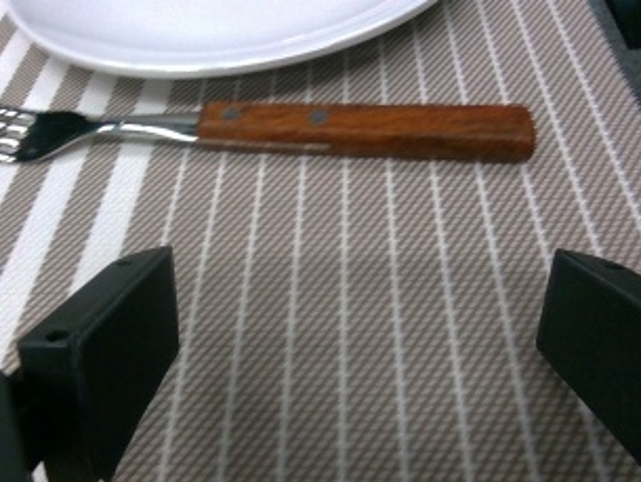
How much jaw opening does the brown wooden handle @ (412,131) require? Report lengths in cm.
It's about 1.5 cm across.
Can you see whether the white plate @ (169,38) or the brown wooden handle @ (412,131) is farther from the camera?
I'd go with the white plate.
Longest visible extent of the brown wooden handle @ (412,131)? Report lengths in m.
Maybe 0.098 m.
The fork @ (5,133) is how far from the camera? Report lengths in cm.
Looks like 15.7 cm.
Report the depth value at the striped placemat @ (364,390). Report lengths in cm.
Roughly 10.2 cm from the viewpoint.
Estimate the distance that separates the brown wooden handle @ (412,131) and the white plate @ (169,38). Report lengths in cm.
10.3 cm
